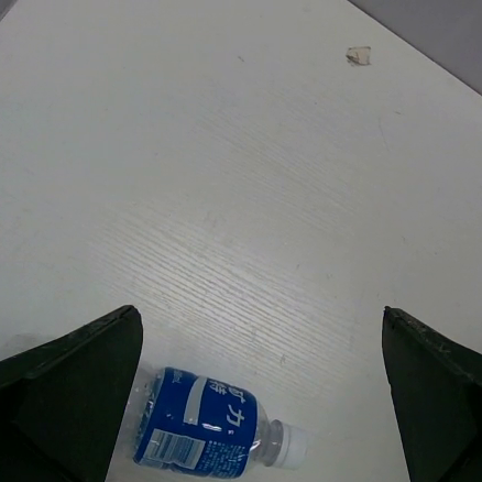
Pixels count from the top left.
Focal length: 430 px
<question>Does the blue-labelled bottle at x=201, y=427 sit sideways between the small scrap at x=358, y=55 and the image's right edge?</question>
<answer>no</answer>
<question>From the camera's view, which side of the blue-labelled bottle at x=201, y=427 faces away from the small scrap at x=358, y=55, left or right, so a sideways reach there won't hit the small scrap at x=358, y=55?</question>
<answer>left</answer>
